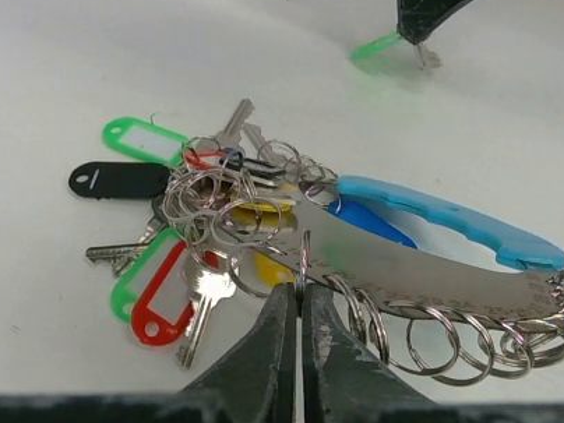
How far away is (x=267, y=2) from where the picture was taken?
0.352 meters

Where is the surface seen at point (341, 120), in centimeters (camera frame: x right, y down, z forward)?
(3.3, -4.9, 29.7)

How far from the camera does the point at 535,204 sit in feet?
0.895

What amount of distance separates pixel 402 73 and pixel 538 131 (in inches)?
3.33

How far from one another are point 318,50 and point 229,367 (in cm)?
27.1

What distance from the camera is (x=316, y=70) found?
1.045 feet

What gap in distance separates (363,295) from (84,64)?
0.222m

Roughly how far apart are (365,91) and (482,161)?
0.252 feet

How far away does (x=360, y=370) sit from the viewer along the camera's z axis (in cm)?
8.6

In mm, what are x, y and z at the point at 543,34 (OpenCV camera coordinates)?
(174, -118, 355)

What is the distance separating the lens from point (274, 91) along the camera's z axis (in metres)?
0.306

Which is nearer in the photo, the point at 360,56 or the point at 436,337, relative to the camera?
the point at 436,337

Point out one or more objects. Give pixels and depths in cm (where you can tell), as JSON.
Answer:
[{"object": "blue clip", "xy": [454, 218], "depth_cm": 22.3}, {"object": "keyring", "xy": [440, 274]}]

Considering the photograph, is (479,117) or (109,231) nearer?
(109,231)

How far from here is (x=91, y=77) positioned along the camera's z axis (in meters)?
0.303

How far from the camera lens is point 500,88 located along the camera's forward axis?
0.321 m

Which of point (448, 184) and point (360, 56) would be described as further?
point (360, 56)

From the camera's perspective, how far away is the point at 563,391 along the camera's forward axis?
218 mm
